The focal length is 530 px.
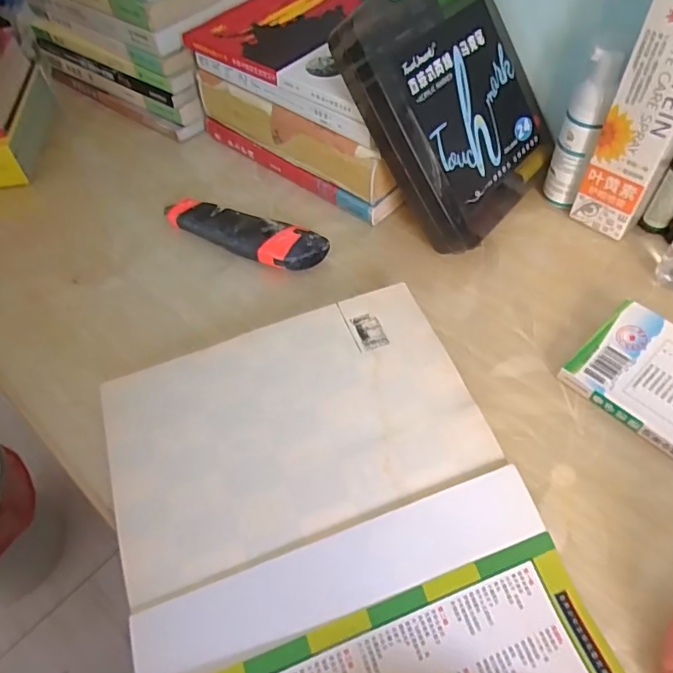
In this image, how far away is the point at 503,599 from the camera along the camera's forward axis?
259mm

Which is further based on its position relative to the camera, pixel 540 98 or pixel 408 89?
pixel 540 98

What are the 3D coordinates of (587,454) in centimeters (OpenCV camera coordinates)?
(14.8, 7.0, 30.9)

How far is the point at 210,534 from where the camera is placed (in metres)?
0.27

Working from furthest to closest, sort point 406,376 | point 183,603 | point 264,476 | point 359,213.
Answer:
point 359,213 → point 406,376 → point 264,476 → point 183,603

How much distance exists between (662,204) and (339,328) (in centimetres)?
26.6

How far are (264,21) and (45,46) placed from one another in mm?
277

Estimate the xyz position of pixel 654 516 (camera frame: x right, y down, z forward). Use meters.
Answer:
(0.174, 0.099, 0.287)

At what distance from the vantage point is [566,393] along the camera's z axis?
334 mm

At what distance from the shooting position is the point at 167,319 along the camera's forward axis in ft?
1.26

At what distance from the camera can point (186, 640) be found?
0.793 feet

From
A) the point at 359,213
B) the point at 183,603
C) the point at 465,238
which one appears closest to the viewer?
the point at 183,603

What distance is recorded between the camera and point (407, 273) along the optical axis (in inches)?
16.17

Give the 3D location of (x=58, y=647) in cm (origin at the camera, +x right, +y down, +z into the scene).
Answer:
(-49.8, 55.7, 94.1)

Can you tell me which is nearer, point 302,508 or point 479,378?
point 302,508

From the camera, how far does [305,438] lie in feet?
0.97

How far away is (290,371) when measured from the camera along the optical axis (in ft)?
1.05

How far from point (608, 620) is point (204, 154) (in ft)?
1.58

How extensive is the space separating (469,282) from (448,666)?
0.827 feet

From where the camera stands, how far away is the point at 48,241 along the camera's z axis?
0.44 meters

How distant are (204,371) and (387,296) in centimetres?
13.0

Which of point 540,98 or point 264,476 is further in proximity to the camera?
point 540,98

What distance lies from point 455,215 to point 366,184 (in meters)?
0.07
